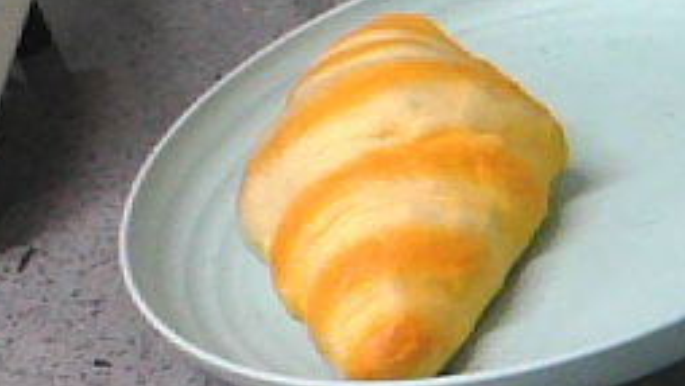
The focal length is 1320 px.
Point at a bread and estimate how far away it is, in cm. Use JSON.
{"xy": [400, 179], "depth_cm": 30.0}
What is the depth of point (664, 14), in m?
0.38
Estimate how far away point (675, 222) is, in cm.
30.9
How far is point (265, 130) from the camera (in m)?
0.40
